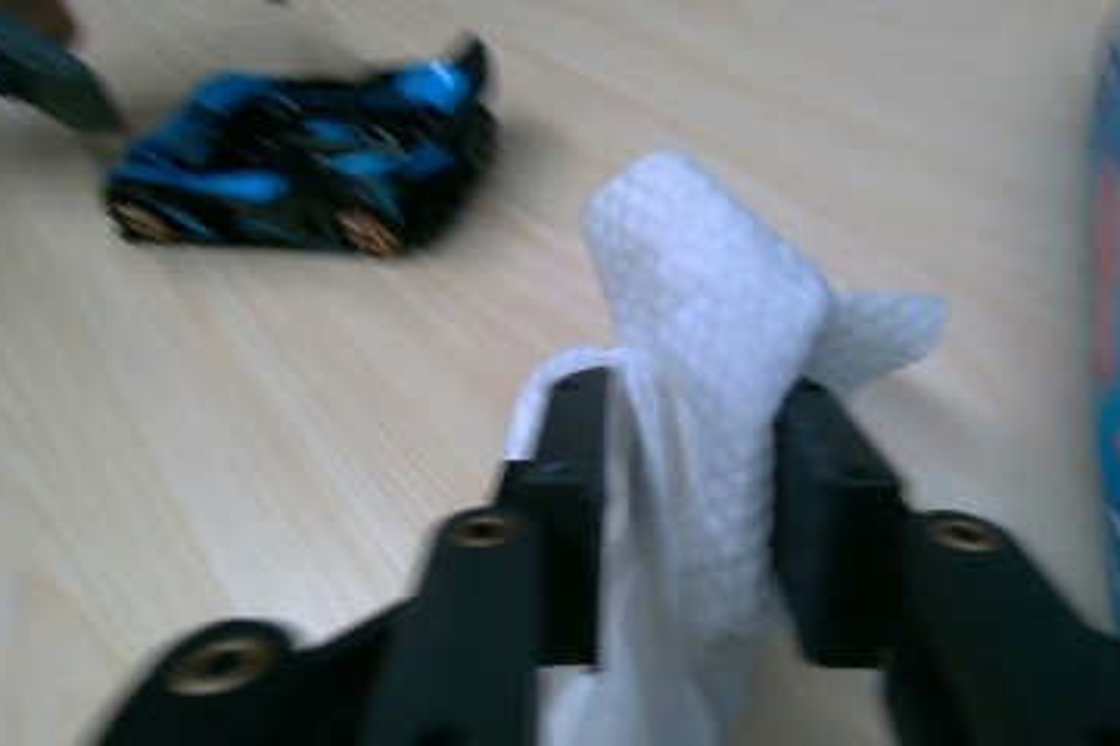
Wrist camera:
**Question:** At which pixel can you see the car, and how far away, in centimeters?
**Answer:** <309, 147>, 20 cm

**Question:** Any wipe in view? Reply YES or NO.
**Answer:** YES

